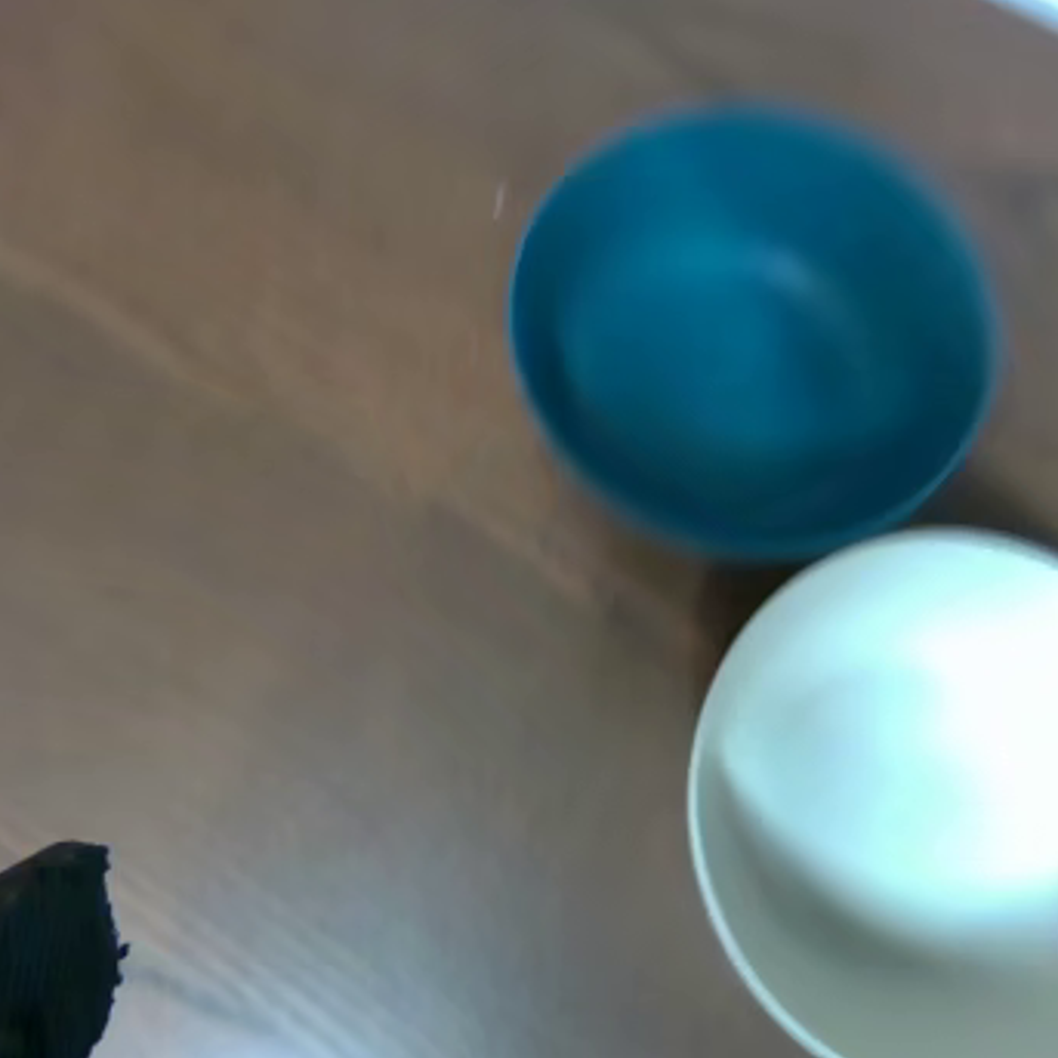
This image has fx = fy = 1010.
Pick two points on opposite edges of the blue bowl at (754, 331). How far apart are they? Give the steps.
Actual span ≈ 16.7 cm
Opposite edges: (585, 161), (921, 497)
Apparent span = √((921 - 585)² + (497 - 161)²) = 475 px
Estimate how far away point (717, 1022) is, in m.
0.34
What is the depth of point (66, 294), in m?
0.40
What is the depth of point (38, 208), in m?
0.41
